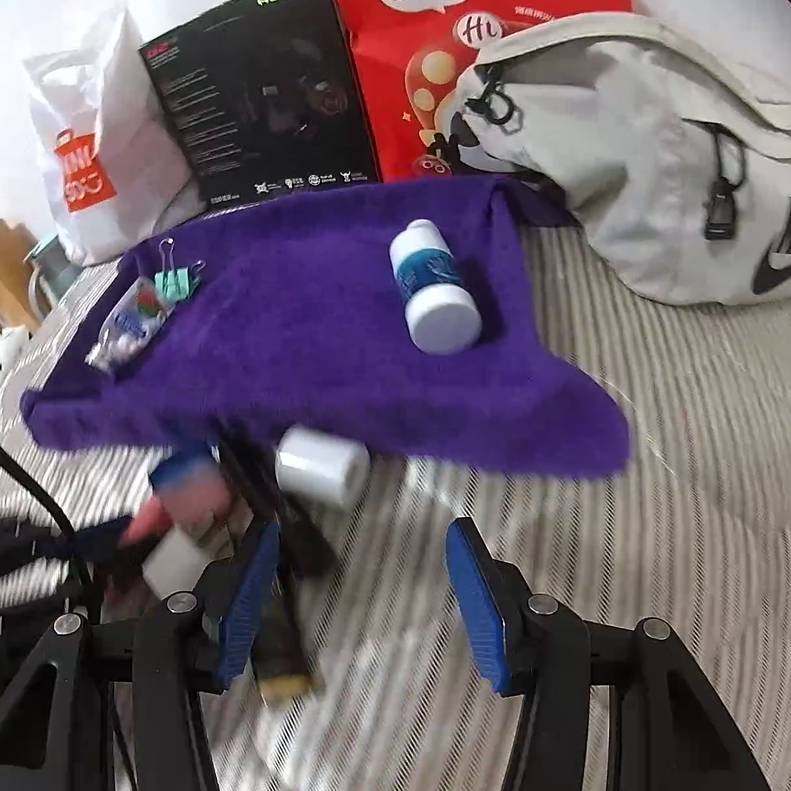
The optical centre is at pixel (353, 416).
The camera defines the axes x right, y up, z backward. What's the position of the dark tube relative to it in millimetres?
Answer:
[-31, -85, -141]
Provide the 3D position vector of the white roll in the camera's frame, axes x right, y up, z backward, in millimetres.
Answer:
[-16, -17, -162]
